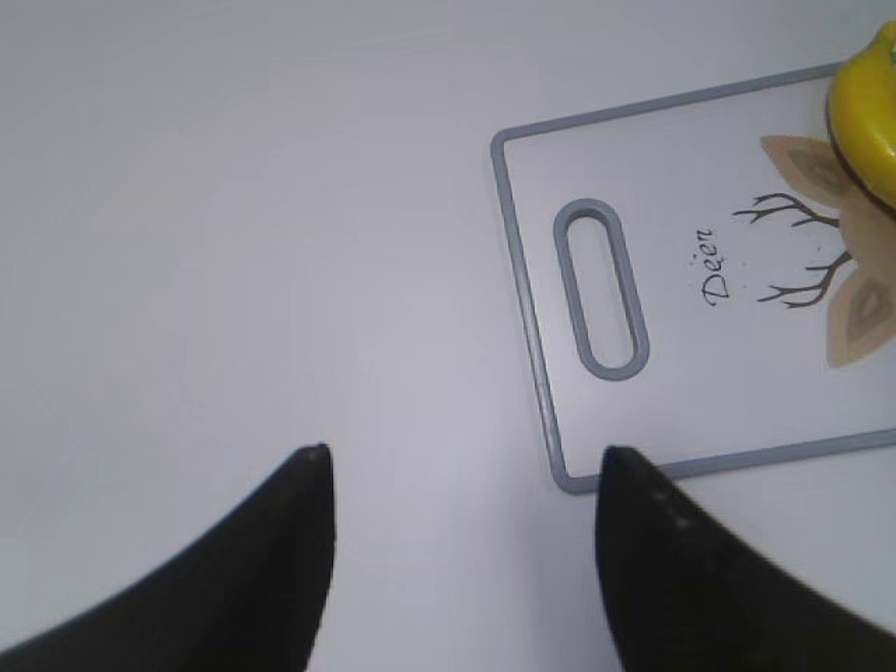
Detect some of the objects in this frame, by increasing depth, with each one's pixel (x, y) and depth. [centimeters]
1. yellow lemon: [861, 105]; 38.0 cm
2. white cutting board: [727, 371]; 38.3 cm

